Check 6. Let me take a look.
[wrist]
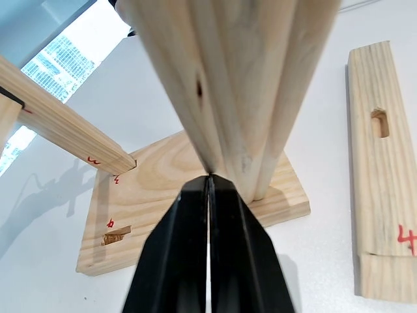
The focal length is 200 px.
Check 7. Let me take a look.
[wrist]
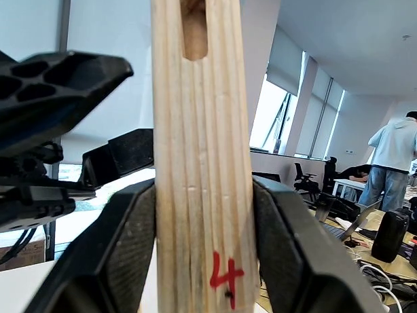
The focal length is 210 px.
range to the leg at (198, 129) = 85 mm
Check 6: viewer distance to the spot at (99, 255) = 207 mm
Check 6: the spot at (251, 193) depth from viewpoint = 152 mm
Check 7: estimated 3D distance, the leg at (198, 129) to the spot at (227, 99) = 18 mm
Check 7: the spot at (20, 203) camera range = 92 mm
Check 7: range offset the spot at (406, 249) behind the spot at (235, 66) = 943 mm
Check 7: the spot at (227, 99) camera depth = 89 mm
